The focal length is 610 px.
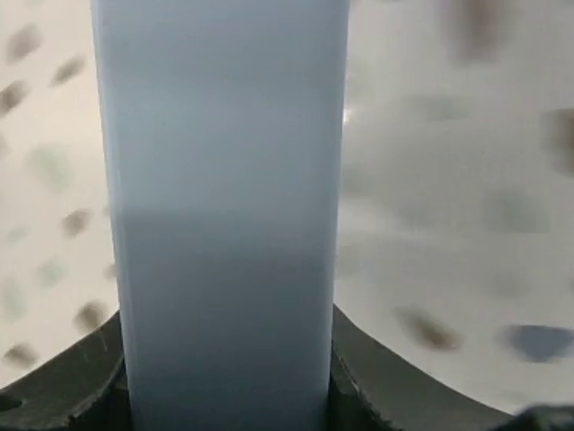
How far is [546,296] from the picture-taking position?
168 mm

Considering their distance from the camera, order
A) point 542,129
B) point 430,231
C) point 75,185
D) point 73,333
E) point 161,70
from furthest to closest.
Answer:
point 73,333 > point 75,185 > point 430,231 > point 542,129 > point 161,70

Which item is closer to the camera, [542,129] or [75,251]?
[542,129]

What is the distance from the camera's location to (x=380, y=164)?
0.171 m

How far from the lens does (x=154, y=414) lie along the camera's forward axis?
3.11 inches

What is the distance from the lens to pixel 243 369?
0.255 ft

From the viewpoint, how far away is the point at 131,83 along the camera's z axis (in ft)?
0.210

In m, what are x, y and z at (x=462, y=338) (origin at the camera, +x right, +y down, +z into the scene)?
(0.051, 0.036, 0.182)

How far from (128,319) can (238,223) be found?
1.9 cm

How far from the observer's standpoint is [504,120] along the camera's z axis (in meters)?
0.155

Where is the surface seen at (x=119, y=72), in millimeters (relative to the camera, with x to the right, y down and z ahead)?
(-18, -15, 64)

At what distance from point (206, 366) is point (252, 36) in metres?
0.041

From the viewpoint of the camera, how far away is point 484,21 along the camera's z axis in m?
0.148

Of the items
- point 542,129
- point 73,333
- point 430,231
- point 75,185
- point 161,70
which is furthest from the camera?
point 73,333

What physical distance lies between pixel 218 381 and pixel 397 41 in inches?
4.30

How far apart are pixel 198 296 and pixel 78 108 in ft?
0.499

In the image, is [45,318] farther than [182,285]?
Yes

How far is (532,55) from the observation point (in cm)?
14.7

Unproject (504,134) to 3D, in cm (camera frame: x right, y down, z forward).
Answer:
(5.4, -2.0, 15.6)

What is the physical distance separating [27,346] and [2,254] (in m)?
0.046

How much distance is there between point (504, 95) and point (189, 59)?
0.110 metres

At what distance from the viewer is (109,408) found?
7.6 centimetres

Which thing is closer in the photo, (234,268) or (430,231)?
(234,268)
